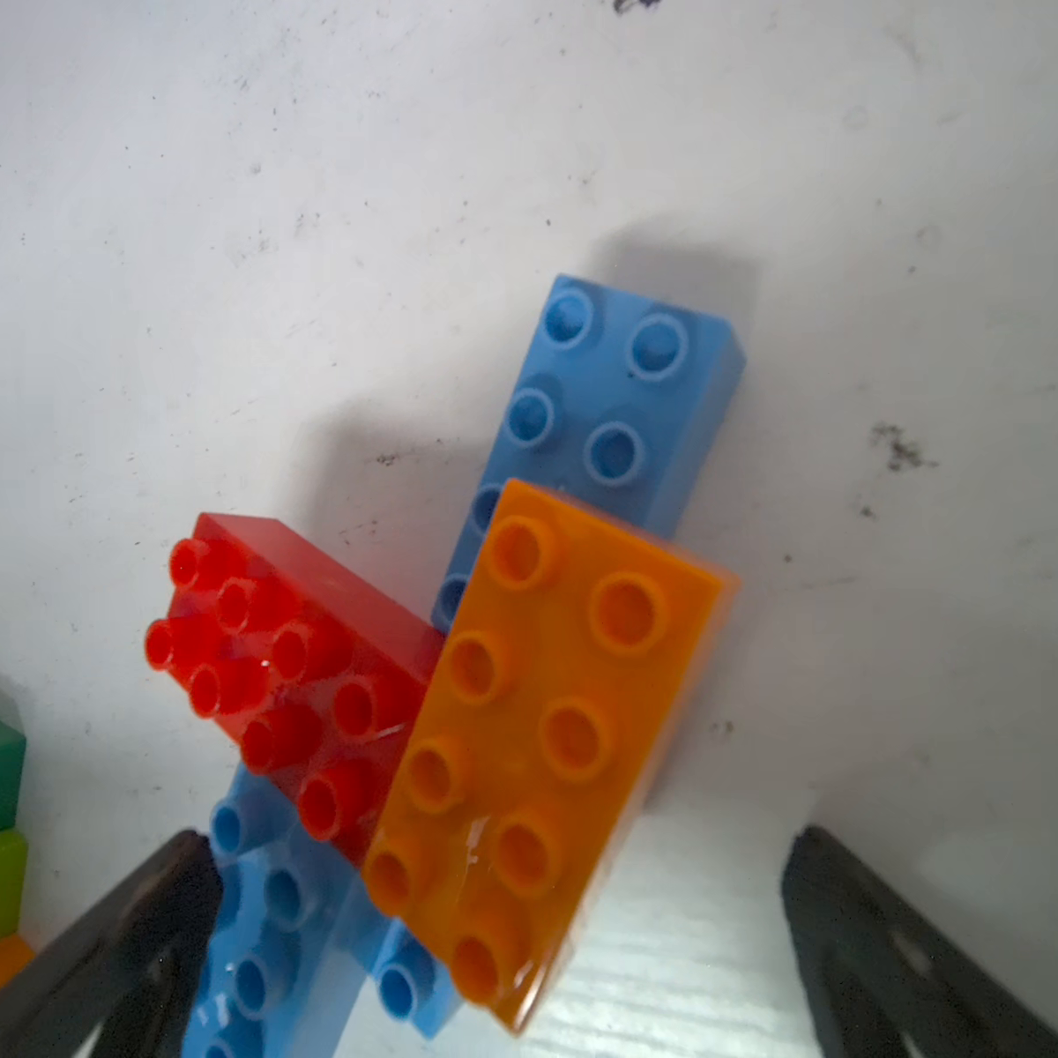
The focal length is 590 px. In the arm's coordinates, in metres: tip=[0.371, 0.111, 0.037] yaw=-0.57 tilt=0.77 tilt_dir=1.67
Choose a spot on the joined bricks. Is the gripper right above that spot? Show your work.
Joined bricks: pixel (538, 734)
Where the gripper would land: (503, 861)
Gap right in the image ≈ 0.013 m
Gap up in the image ≈ 0.023 m
Image right, in the arm's axes = (cos(yaw), sin(yaw)) = (cos(-0.57), sin(-0.57)) = (0.842, -0.540)
Image up, in the arm's axes = (-sin(yaw), cos(yaw)) = (0.540, 0.842)
Move = gap right × image right + gap up × image up = 0.013 × (0.842, -0.540) + 0.023 × (0.540, 0.842) = (0.023, 0.012) m
Target = tip + move = (0.371, 0.111) + (0.023, 0.012) = (0.394, 0.123) m
Length of the move = √(0.023² + 0.012²) = 0.026 m
Lined up (within 0.02 m)? 0.026 ≥ 0.02, so no
